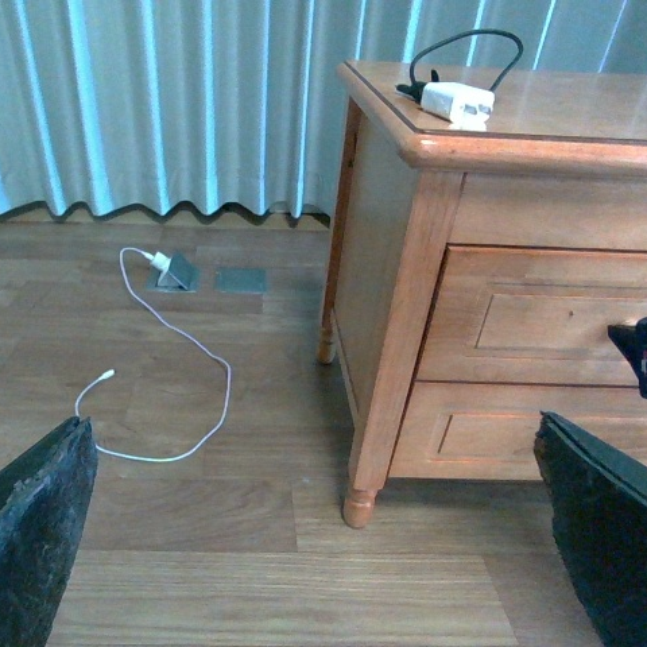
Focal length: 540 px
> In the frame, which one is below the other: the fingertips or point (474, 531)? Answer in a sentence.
Point (474, 531) appears below the fingertips in the frame.
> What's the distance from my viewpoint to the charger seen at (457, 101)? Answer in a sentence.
Along the camera's viewing axis, the charger seen at (457, 101) is 418 mm out.
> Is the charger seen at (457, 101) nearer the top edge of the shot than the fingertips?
Yes.
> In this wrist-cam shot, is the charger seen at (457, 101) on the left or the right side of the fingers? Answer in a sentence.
In the photo, the charger seen at (457, 101) is found to the right of the gripper.
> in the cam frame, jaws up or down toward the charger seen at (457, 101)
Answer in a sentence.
Aiming the end effector at the charger seen at (457, 101) requires, in the camera image, a move up.
